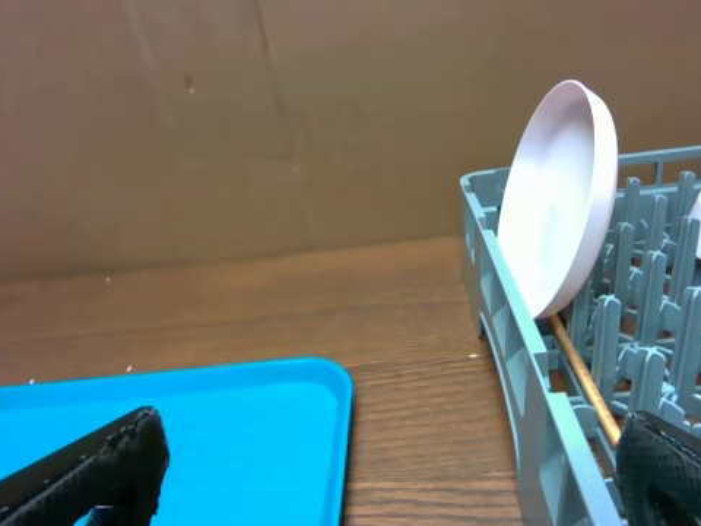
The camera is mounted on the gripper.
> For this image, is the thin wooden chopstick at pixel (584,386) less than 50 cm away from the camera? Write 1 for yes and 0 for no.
1
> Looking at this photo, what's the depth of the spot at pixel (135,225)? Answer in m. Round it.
That's 0.67 m.
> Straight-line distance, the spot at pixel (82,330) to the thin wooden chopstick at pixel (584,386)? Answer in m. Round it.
0.53 m
